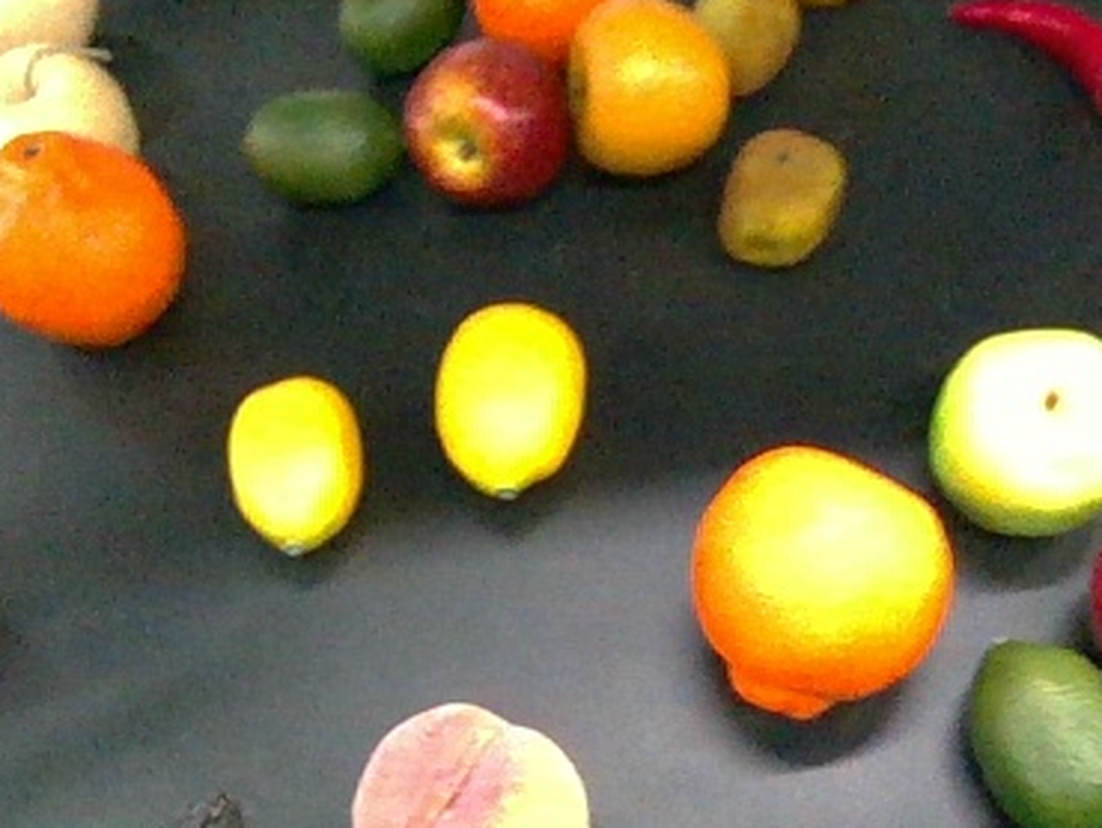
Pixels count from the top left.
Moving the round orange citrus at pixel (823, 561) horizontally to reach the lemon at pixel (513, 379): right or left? Left
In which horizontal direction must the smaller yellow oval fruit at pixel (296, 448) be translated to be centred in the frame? Right
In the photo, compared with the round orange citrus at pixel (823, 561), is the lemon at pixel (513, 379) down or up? Up
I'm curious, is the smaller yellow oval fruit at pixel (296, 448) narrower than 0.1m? Yes
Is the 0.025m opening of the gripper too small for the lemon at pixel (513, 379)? Yes
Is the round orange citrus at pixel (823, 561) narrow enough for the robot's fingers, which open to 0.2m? Yes
